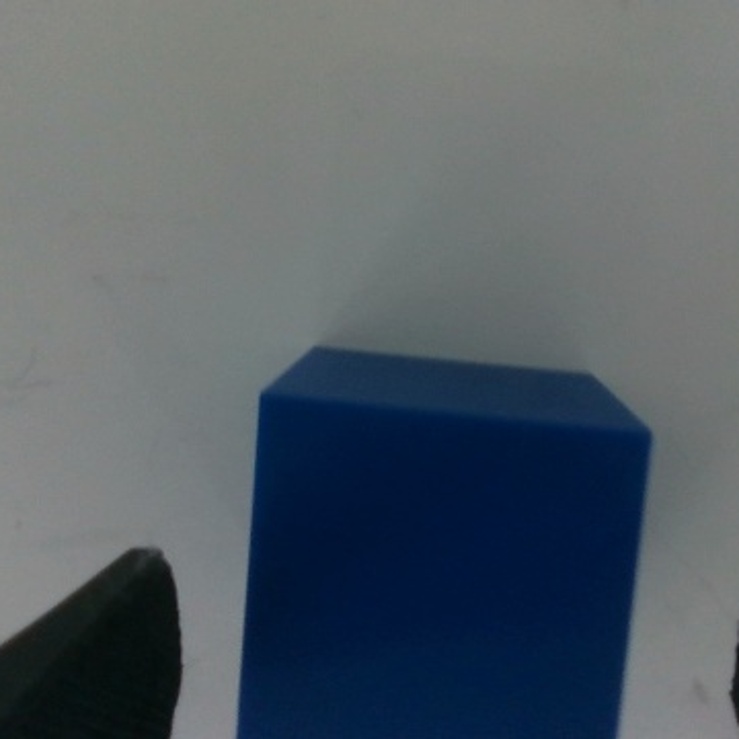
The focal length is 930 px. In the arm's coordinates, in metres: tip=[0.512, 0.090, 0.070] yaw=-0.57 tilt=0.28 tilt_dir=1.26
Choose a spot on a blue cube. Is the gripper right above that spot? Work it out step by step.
Blue cube: pixel (446, 538)
Spot straight below the gripper: (463, 567)
Offset right in the image ≈ -0.003 m
Offset up in the image ≈ 0.005 m
Image right, in the arm's axes = (cos(yaw), sin(yaw)) = (cos(-0.57), sin(-0.57)) = (0.842, -0.540)
Image up, in the arm's axes = (-sin(yaw), cos(yaw)) = (0.540, 0.842)
Move = offset right * image right + offset up * image up = -0.003 * (0.842, -0.540) + 0.005 * (0.540, 0.842) = (0.000, 0.006) m
New position = tip + move = (0.512, 0.090) + (0.000, 0.006) = (0.512, 0.096) m
Distance to move = sqrt(0.000^2 + 0.006^2) = 0.006 m
Lined up (within 0.02 m)? 0.006 < 0.02, so yes
